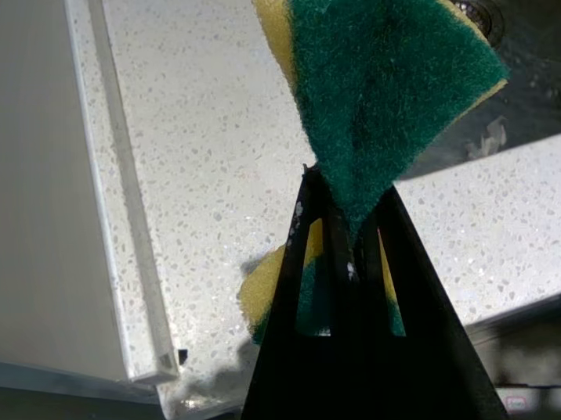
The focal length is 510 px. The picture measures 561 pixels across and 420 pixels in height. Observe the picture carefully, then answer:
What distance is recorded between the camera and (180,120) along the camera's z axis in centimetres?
36.4

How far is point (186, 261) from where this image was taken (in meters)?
0.324

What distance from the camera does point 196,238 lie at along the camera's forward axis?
0.330 meters

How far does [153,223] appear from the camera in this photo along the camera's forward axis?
1.093ft

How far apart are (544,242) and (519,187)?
0.039 m

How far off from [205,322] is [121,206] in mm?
85

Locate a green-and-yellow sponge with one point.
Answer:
[383, 77]

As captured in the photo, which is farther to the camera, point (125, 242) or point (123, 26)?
point (123, 26)

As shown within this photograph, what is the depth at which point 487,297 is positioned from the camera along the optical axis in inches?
11.78

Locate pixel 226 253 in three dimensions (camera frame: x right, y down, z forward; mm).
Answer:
(-34, 27, 326)

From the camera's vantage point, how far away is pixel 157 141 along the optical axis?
35.8 cm

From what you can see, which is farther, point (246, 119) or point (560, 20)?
point (560, 20)

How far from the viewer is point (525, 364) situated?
3.294ft

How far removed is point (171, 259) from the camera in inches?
12.76

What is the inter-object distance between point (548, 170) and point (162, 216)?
0.256 m

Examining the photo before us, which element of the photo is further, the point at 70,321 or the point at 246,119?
the point at 246,119

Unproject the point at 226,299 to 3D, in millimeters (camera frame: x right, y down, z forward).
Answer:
(-33, 55, 315)

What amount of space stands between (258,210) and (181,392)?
120 millimetres
